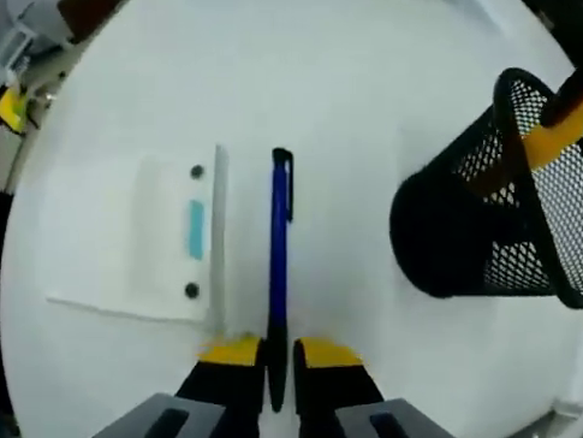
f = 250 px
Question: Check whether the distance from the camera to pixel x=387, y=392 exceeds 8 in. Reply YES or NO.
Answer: NO

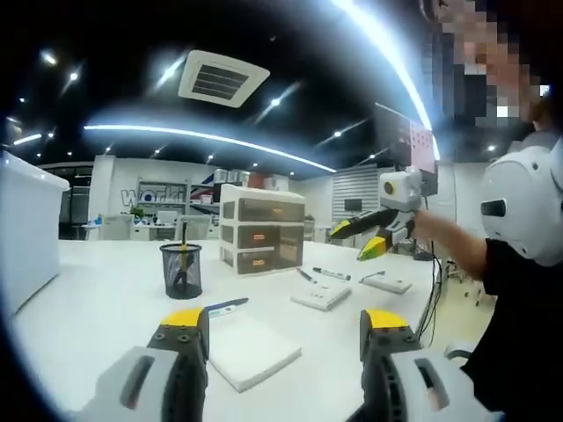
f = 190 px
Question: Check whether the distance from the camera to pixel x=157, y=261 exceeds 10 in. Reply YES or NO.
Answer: YES

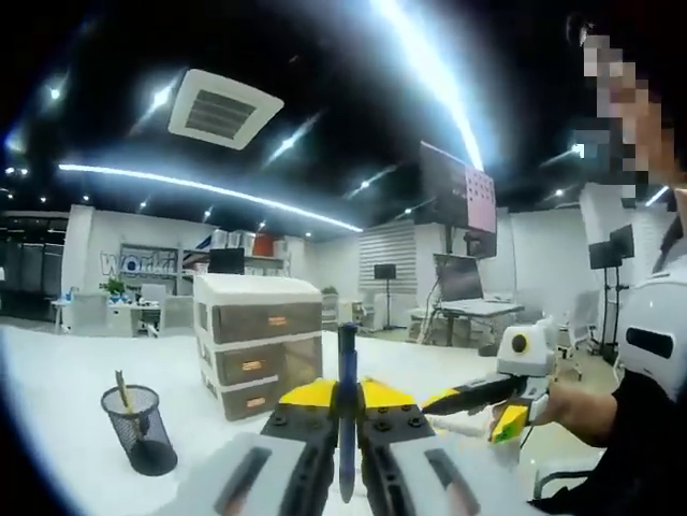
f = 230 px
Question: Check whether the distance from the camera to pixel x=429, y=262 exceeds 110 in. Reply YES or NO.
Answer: YES

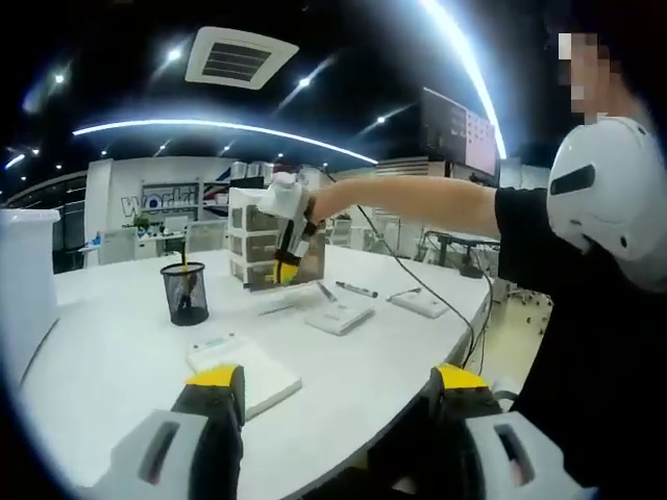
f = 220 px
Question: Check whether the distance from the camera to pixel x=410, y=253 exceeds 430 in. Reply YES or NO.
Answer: NO

